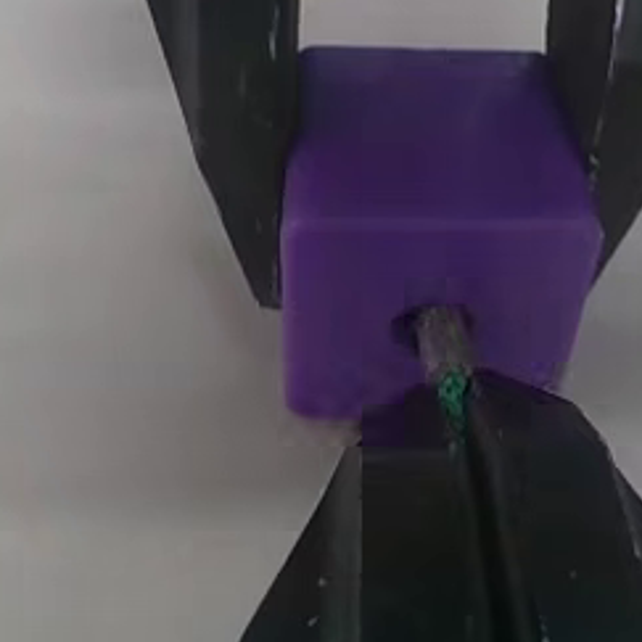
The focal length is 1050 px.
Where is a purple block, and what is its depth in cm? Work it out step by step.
Position in the image: (434, 175)
Edge pixels: (284, 232), (598, 232)
Size in pixels = 598 - 284 = 314 px
Actual size ~ 2.8 cm
Distance from the camera = focal length * actual size / size in pixels = 1050 * 2.8 / 314 = 9.4 cm
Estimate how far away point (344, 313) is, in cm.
9.7
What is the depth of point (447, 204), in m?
0.09
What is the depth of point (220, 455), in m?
0.11
